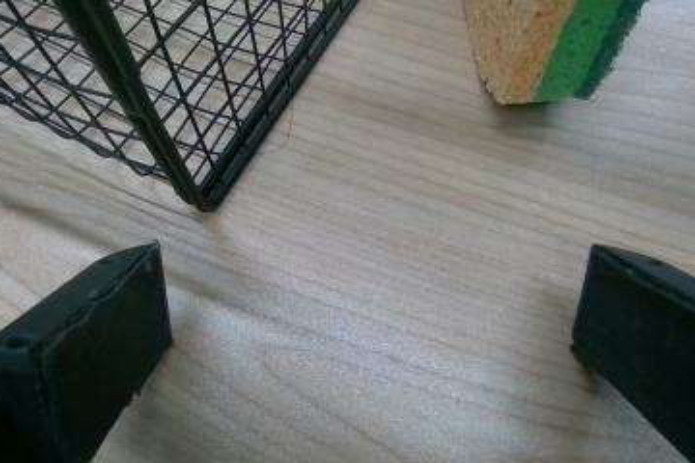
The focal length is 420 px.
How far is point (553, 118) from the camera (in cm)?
12.3
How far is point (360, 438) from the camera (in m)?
0.09
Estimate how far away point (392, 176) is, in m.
0.11
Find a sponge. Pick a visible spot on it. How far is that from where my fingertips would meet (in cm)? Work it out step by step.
Where the fingertips would meet: at (366, 263), depth ≈ 11.2 cm
Sponge: at (549, 43), depth ≈ 10.1 cm
Ahead = object depth − fingertip depth = 10.1 − 11.2 = -1.1 cm
Right of the fingertips ≈ 4.4 cm
Down from the fingertips ≈ -5.4 cm
Distance = √(ahead² + right² + down²) = √((-1.1)² + 4.4² + (-5.4)²) = 7.1 cm
